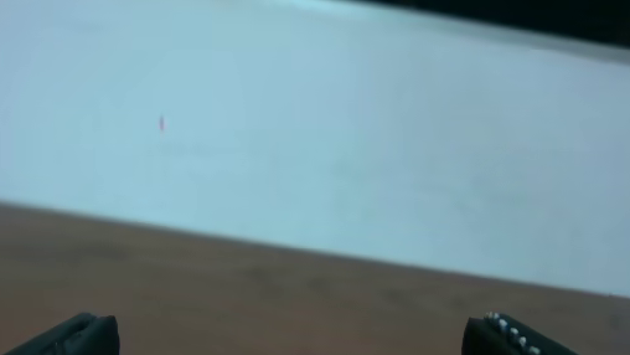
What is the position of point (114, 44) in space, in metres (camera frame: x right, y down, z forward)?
(-0.283, -0.188, 0.560)

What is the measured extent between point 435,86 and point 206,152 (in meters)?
0.349

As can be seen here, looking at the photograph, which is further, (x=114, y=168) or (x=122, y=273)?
(x=114, y=168)

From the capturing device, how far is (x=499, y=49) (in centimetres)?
58.1

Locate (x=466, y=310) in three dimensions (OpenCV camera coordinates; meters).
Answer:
(0.207, 0.183, 0.553)

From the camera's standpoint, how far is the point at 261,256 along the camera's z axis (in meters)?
0.590

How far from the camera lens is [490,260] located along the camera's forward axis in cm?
66.9

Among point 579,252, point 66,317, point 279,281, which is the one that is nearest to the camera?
point 66,317

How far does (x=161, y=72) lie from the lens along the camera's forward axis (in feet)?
1.876

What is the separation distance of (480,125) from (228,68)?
1.235 feet

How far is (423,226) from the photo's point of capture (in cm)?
64.9

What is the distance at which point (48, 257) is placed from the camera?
1.579 feet

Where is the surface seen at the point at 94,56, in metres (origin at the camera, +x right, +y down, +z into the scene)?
(-0.314, -0.172, 0.564)

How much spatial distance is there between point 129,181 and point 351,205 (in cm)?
34.9

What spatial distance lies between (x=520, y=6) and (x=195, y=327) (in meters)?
0.599

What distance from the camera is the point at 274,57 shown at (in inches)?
22.50

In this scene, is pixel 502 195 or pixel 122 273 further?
pixel 502 195

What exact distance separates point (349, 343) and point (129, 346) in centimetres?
22.8

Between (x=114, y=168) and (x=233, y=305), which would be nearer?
(x=233, y=305)

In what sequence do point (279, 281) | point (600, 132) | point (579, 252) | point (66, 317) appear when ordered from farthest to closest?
point (579, 252) → point (600, 132) → point (279, 281) → point (66, 317)

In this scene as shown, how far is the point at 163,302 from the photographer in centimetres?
44.2

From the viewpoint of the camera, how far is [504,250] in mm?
664

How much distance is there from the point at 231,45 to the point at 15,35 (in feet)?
1.008
